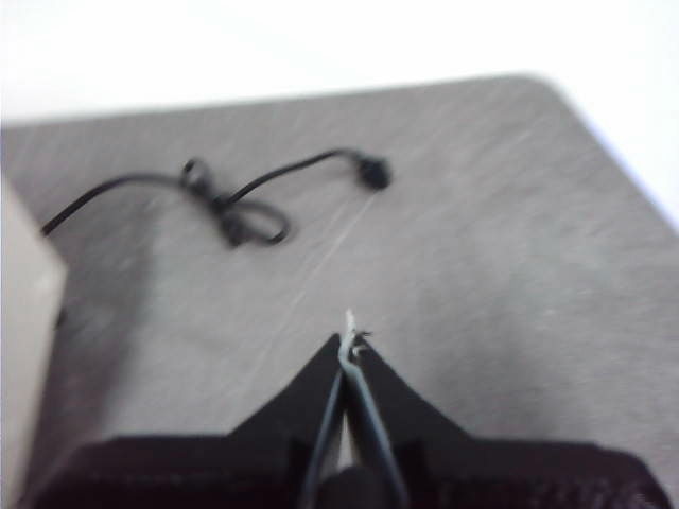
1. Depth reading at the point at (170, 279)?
About 446 millimetres
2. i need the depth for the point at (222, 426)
About 353 millimetres
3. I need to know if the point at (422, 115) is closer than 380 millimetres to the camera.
No
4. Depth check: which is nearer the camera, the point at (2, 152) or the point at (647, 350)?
The point at (647, 350)
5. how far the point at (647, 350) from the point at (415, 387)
About 198 millimetres
